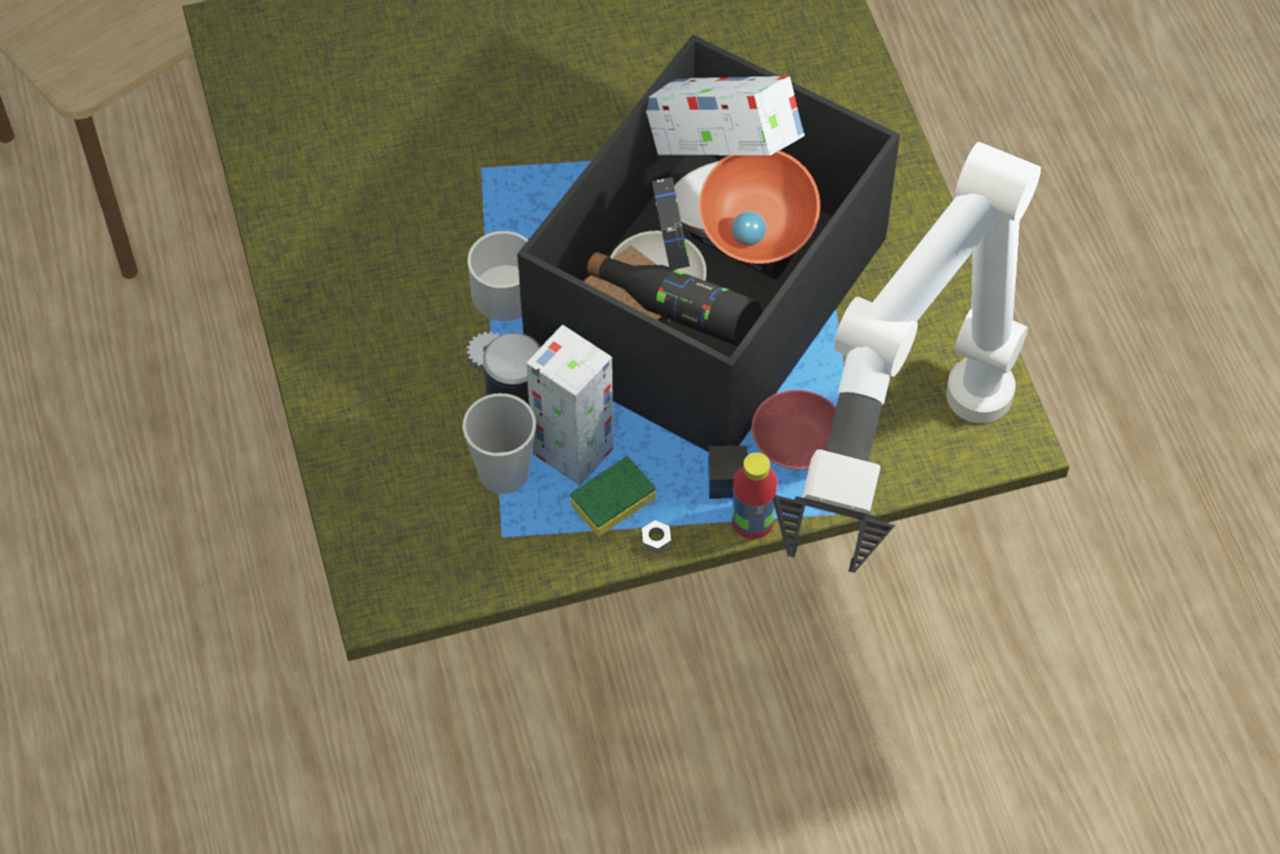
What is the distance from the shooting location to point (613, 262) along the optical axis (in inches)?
123.97

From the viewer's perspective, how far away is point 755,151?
3.07 metres

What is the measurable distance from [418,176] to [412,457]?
43.3 centimetres

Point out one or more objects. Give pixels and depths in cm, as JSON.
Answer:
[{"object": "sponge", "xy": [612, 496], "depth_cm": 308.1}, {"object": "cube", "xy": [724, 469], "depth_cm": 307.9}]

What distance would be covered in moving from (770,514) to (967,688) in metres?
0.96

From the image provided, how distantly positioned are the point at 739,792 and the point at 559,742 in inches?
11.13

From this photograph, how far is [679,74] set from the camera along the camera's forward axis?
321.5 centimetres

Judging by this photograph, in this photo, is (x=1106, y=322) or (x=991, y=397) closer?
(x=991, y=397)

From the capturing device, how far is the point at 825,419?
10.357ft

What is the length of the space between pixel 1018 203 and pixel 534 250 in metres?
0.68

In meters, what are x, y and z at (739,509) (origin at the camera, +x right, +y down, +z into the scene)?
(0.119, 0.098, 3.035)

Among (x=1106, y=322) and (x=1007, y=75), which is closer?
(x=1106, y=322)

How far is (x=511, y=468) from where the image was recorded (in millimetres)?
3052

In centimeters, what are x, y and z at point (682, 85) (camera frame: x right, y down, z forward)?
(5.3, -42.5, 316.7)

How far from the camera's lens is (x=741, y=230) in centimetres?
309.2

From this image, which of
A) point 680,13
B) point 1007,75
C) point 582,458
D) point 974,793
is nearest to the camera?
point 582,458

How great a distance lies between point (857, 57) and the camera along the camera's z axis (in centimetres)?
347.4

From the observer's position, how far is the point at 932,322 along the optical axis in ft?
10.65
